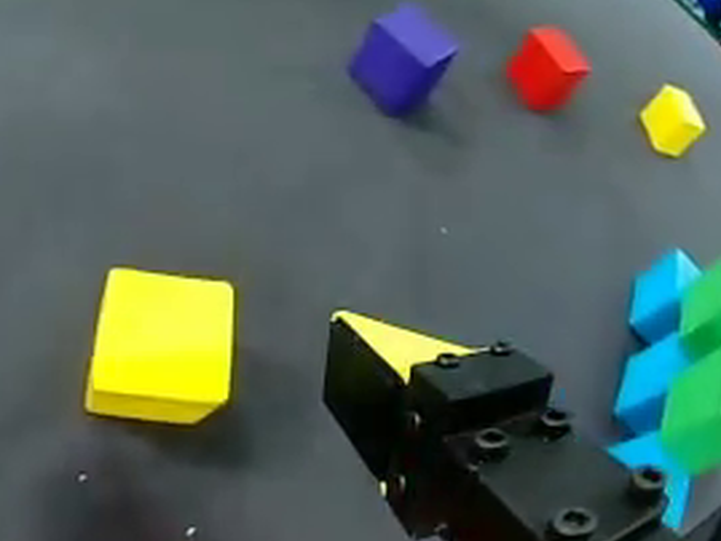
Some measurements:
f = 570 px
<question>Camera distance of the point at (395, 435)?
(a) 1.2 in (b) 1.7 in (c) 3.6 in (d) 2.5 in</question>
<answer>c</answer>
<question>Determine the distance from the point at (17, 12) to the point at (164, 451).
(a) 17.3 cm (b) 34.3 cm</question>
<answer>a</answer>
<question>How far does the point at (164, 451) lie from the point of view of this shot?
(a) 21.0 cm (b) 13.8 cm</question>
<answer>b</answer>
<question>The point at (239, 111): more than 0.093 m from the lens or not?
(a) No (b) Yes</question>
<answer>b</answer>
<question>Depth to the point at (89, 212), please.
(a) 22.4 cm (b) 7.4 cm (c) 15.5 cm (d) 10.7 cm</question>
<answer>c</answer>
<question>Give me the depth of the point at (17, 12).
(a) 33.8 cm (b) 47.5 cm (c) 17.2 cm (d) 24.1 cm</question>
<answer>c</answer>
